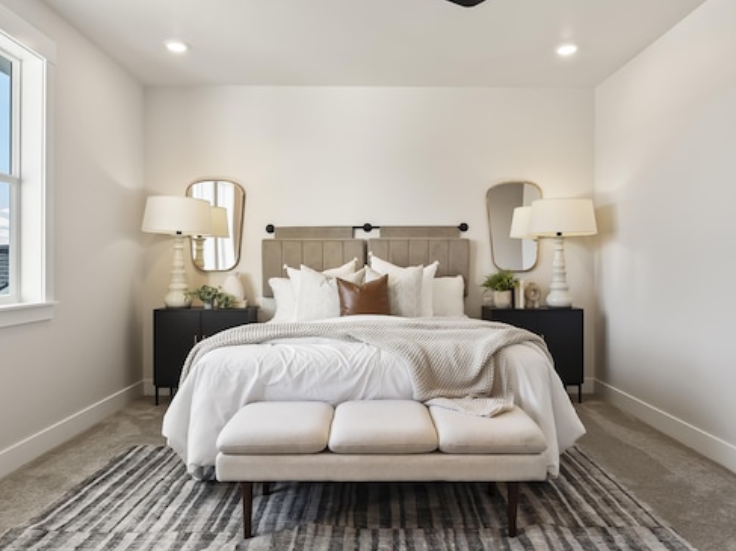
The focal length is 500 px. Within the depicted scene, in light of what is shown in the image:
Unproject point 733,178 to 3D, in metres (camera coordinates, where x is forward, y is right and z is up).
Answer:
(2.73, 2.05, 0.54)

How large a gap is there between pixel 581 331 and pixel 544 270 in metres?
0.66

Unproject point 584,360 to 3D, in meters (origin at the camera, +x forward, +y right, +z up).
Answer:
(4.30, 1.87, -0.73)

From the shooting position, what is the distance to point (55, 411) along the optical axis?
3163mm

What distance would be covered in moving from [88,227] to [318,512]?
2.57 m

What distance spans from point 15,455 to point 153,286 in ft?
6.19

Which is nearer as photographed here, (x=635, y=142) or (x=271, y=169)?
(x=635, y=142)

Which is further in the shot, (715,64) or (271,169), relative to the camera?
(271,169)

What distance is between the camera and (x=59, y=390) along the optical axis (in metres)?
3.21

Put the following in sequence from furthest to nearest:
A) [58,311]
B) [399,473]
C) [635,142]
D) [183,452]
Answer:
[635,142]
[58,311]
[183,452]
[399,473]

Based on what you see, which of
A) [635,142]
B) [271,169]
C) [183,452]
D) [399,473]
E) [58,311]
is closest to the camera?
[399,473]

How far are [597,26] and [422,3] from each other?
4.05ft

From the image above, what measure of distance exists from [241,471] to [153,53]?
3170 mm

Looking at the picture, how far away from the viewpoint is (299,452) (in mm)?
2012

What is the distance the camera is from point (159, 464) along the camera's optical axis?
285 centimetres

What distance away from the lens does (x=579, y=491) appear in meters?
2.47

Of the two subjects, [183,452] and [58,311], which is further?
[58,311]

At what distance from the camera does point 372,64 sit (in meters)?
3.86

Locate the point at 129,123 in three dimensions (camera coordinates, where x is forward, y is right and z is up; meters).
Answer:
(4.14, -1.99, 1.28)

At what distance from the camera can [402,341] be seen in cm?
253

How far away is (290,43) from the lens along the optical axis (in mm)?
3496

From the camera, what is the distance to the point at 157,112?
4413 millimetres

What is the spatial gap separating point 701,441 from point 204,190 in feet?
13.6
